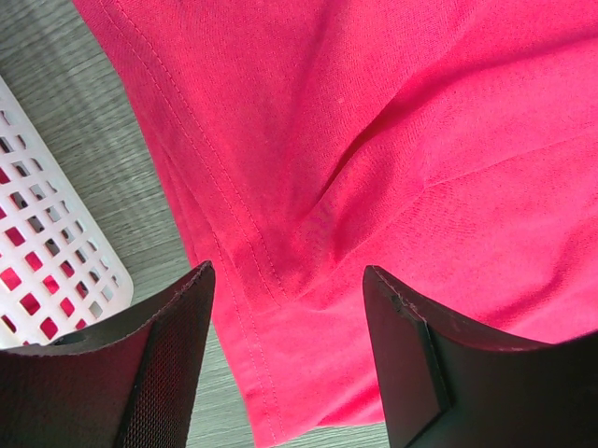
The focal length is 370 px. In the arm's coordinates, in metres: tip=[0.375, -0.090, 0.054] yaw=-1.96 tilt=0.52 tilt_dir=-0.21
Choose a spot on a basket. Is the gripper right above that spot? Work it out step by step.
Basket: at (65, 280)
Where the gripper would land: (298, 239)
Offset right in the picture: about -0.087 m
Offset up in the picture: about -0.001 m
Picture right, in the arm's axes = (cos(yaw), sin(yaw)) = (cos(-1.96), sin(-1.96)) = (-0.379, -0.925)
Picture up, in the arm's axes = (-sin(yaw), cos(yaw)) = (0.925, -0.379)
Move = offset right * picture right + offset up * picture up = -0.087 * (-0.379, -0.925) + (-0.001) * (0.925, -0.379) = (0.032, 0.081) m
Goal = tip + move = (0.375, -0.090) + (0.032, 0.081) = (0.407, -0.009) m
Length of the move = sqrt(0.032^2 + 0.081^2) = 0.087 m
Lined up (within 0.02 m)? 0.087 >= 0.02, so no
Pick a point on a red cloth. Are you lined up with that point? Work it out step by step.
Red cloth: at (412, 137)
Where the gripper would land: (298, 239)
Offset right in the picture: about 0.046 m
Offset up in the picture: about 0.051 m
Picture right, in the arm's axes = (cos(yaw), sin(yaw)) = (cos(-1.96), sin(-1.96)) = (-0.379, -0.925)
Picture up, in the arm's axes = (-sin(yaw), cos(yaw)) = (0.925, -0.379)
Move = offset right * picture right + offset up * picture up = 0.046 * (-0.379, -0.925) + 0.051 * (0.925, -0.379) = (0.030, -0.062) m
Goal = tip + move = (0.375, -0.090) + (0.030, -0.062) = (0.405, -0.152) m
Length of the move = sqrt(0.030^2 + (-0.062)^2) = 0.069 m
Lined up (within 0.02 m)? 0.069 >= 0.02, so no
